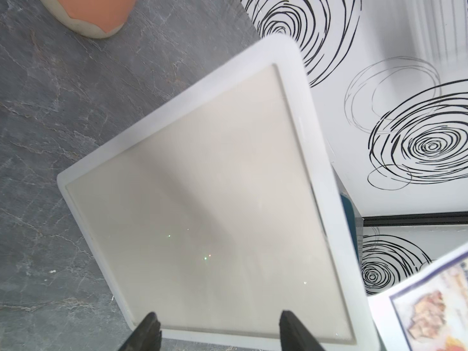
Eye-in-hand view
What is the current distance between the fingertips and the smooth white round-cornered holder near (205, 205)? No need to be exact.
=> 6 cm
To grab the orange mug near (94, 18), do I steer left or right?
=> Left
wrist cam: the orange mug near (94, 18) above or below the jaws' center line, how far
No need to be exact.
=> Up by 14 cm
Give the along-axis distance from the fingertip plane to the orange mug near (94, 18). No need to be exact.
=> 19 cm
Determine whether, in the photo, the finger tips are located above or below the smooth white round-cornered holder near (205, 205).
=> Below
